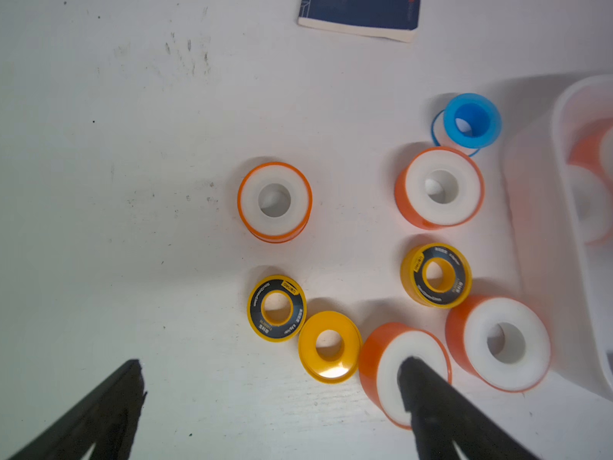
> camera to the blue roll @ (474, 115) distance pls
27.7 centimeters.
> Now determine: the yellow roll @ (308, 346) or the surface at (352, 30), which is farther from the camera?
The surface at (352, 30).
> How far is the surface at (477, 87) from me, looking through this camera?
29.6 centimeters.
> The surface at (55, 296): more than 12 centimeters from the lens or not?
Yes.
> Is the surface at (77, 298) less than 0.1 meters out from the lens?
No.
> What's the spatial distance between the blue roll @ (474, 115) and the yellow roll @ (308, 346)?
26.7 centimeters.
